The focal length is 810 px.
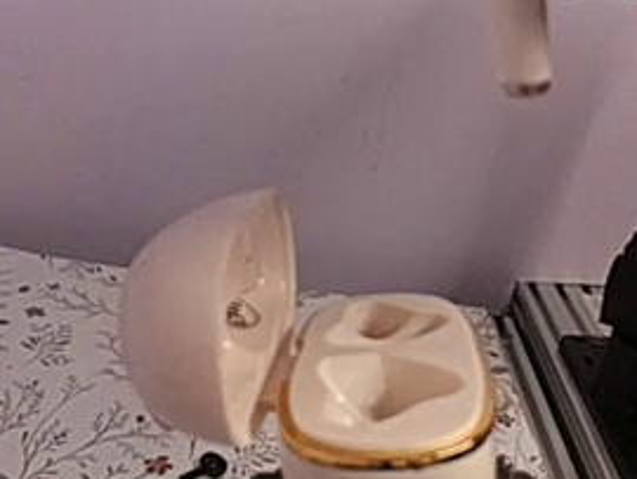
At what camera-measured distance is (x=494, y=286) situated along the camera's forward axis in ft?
2.597

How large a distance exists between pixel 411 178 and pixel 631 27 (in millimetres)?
250

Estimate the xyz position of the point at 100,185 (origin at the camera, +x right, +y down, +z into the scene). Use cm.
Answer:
(-20.9, -4.8, 75.4)

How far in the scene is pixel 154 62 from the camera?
70.7 centimetres

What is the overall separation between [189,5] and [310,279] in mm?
285

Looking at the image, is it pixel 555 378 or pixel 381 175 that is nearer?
pixel 555 378

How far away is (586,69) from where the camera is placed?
0.702 metres

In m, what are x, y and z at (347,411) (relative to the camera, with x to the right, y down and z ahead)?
(0.003, 0.017, 0.078)

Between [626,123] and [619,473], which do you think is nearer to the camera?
[619,473]

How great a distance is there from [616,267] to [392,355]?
1.614 feet

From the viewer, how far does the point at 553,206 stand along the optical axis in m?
0.757

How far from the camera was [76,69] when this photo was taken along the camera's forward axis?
71.1 centimetres

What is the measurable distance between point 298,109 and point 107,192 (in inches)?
7.96

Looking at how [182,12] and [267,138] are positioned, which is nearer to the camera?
[182,12]

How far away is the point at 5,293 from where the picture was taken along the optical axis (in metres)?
0.653

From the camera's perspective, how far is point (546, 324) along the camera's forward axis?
2.349 feet

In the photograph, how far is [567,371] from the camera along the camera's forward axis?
2.095 feet
